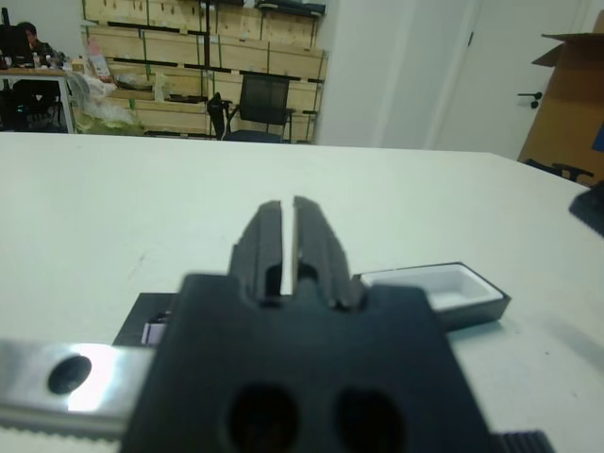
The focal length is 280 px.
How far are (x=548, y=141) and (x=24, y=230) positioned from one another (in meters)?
2.133

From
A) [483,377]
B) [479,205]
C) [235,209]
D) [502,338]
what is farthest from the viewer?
[479,205]

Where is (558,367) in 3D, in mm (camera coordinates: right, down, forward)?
(176, 90, 173)

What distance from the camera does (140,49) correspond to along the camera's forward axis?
2.146 metres

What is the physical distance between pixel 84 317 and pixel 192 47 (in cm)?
256.6

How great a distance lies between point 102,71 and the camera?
2161 mm

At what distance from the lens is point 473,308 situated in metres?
0.190

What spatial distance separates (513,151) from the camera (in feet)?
6.136

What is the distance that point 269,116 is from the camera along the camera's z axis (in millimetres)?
2176

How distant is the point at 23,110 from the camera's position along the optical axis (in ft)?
8.020

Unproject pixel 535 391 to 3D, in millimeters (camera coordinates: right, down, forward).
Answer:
(146, 95, 157)

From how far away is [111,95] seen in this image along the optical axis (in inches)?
79.70

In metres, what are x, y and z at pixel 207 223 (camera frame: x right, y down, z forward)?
(-0.081, -0.005, 0.290)

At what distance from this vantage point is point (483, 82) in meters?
2.071

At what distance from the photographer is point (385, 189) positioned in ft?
1.472

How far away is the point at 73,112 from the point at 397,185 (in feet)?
8.010

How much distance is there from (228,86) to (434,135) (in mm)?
1859

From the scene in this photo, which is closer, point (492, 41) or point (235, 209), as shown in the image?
point (235, 209)

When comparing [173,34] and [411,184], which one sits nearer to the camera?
[411,184]

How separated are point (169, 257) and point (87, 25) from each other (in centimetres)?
273.8

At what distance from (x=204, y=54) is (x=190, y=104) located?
434mm

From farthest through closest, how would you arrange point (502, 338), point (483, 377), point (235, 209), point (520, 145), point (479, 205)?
1. point (520, 145)
2. point (479, 205)
3. point (235, 209)
4. point (502, 338)
5. point (483, 377)

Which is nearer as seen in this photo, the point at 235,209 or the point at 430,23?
the point at 235,209
